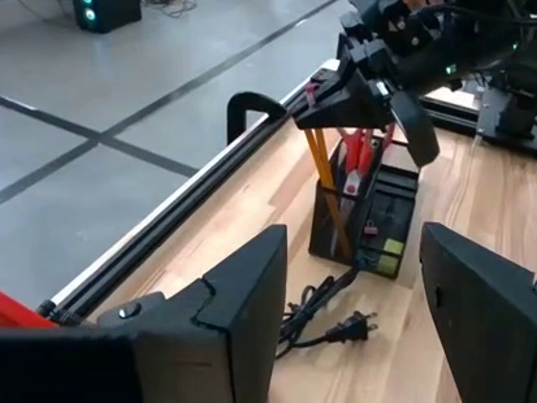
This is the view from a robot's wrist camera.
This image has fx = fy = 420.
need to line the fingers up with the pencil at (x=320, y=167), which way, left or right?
left
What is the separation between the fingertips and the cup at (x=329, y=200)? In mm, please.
326
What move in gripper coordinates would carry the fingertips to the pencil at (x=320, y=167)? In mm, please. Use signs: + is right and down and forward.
-13, 81, 294
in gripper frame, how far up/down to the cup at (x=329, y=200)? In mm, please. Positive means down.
120
